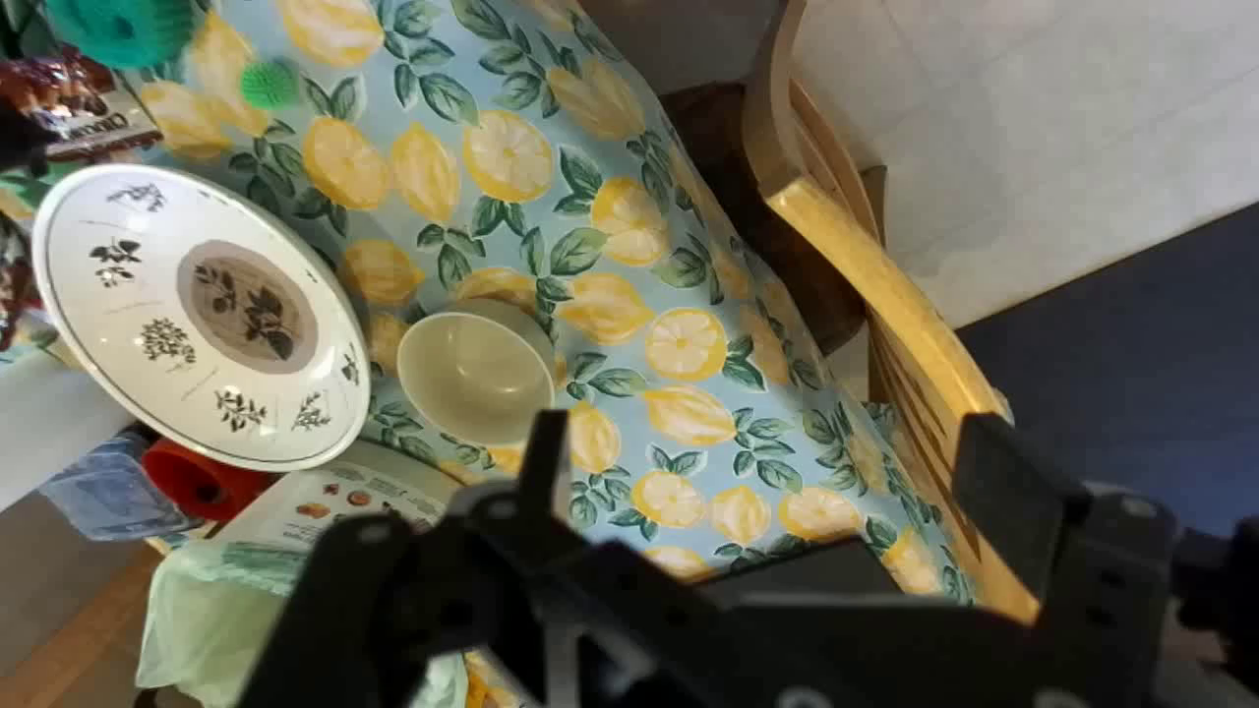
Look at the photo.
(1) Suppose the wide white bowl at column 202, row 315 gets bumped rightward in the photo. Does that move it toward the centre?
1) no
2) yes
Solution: 2
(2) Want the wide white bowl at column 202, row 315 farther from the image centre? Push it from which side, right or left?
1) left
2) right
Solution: 2
